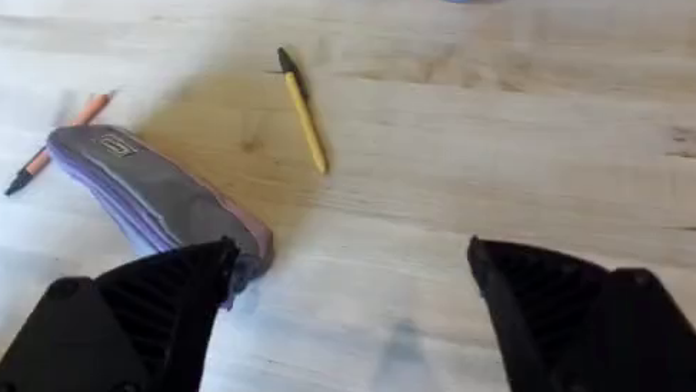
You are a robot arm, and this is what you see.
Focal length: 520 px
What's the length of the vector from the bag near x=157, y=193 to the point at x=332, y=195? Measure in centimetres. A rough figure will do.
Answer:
15
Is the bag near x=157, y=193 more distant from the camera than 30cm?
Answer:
Yes
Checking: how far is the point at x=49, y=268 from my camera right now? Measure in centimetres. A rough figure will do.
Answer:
52
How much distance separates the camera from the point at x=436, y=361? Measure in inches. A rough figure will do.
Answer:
16
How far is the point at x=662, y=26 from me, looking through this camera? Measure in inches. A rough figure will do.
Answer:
18
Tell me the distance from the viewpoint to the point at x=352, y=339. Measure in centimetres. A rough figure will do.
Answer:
43
